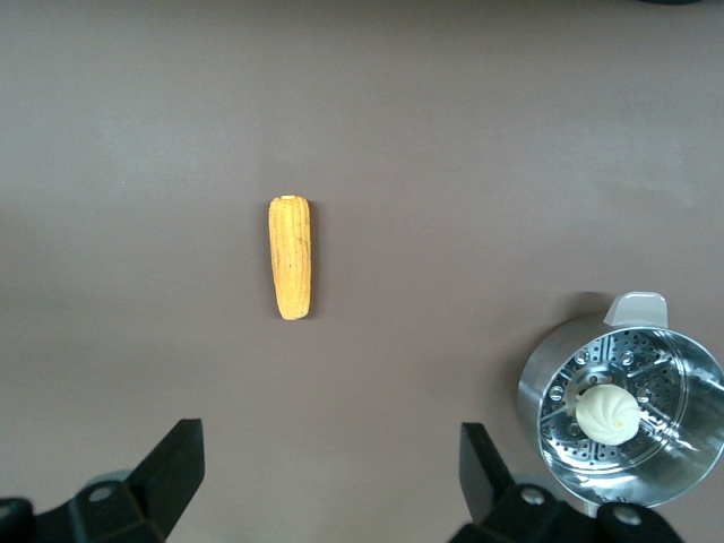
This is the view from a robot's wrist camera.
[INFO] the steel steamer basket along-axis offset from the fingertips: 343 millimeters
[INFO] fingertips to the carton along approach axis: not in the image
